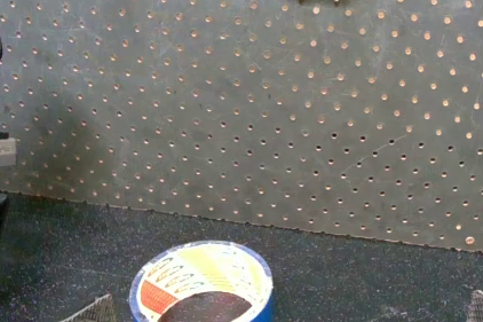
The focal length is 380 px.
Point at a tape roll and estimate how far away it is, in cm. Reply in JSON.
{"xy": [202, 287], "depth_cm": 29.9}
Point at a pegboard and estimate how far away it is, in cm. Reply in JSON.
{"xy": [426, 112], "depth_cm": 31.6}
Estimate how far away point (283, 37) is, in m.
0.308
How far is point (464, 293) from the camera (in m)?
0.320
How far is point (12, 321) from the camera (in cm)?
27.2
